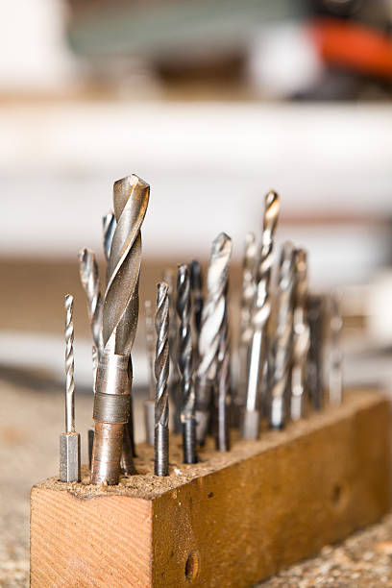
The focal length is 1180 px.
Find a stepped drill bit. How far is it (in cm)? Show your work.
Location: (117, 333)
Endpoints: (106, 480), (132, 175)
Apparent size = sqrt((132 - 106)^2 + (480 - 175)^2) = 306 px
Real size: about 10.0 cm
Depth = focal length * real size / apparent size = 1180 * 10.0 / 306 = 38.6 cm
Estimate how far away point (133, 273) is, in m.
0.385
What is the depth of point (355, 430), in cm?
50.8
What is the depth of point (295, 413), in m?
0.485
